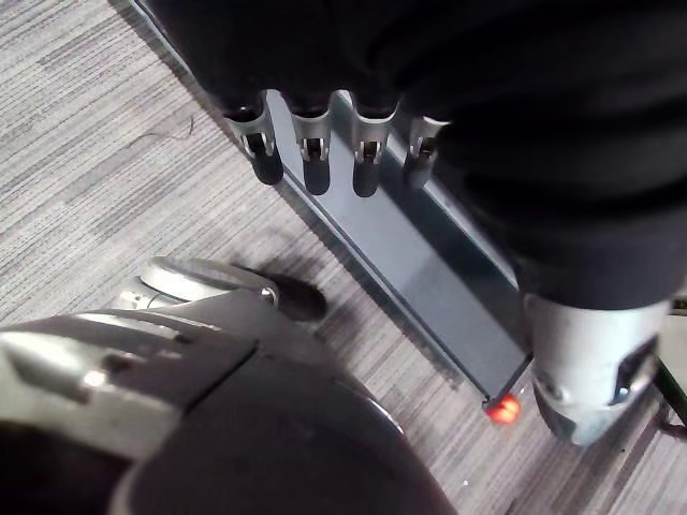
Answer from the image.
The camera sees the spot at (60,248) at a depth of 49.0 cm.
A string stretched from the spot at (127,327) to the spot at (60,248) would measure 48.7 cm.
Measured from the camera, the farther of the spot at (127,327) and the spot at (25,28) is the spot at (25,28).
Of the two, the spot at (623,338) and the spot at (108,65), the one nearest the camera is the spot at (623,338).
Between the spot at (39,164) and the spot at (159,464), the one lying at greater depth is the spot at (39,164).
